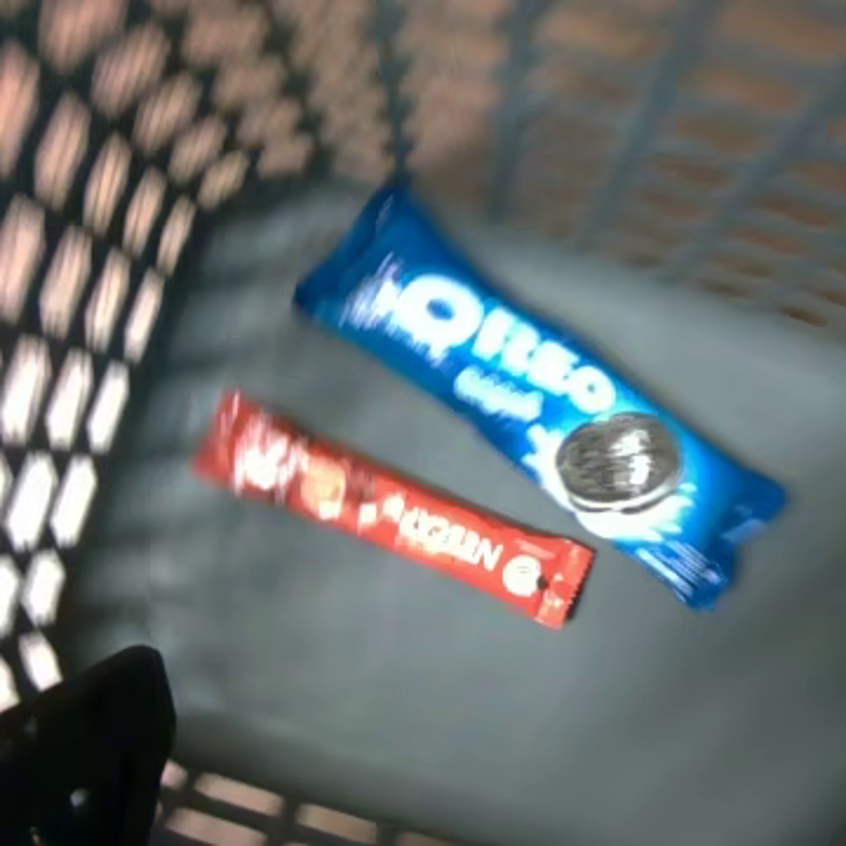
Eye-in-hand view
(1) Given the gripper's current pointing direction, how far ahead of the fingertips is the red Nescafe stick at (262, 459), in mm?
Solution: about 184mm
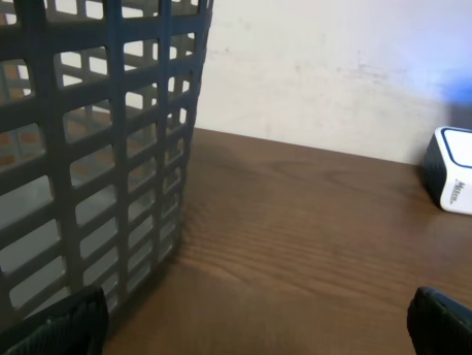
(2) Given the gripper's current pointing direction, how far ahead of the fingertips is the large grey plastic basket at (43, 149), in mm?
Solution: about 48mm
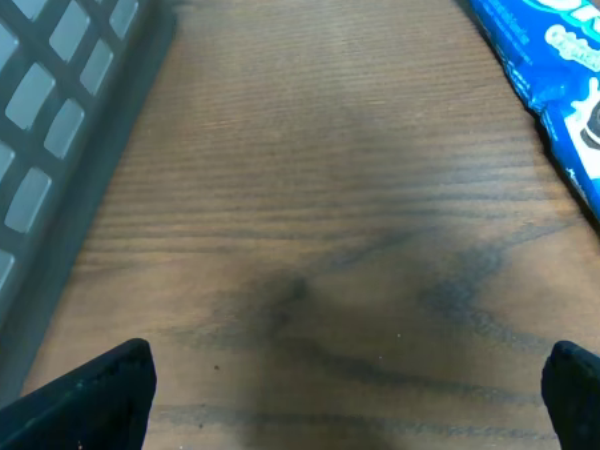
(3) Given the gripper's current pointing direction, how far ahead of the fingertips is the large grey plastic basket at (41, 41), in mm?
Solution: about 109mm
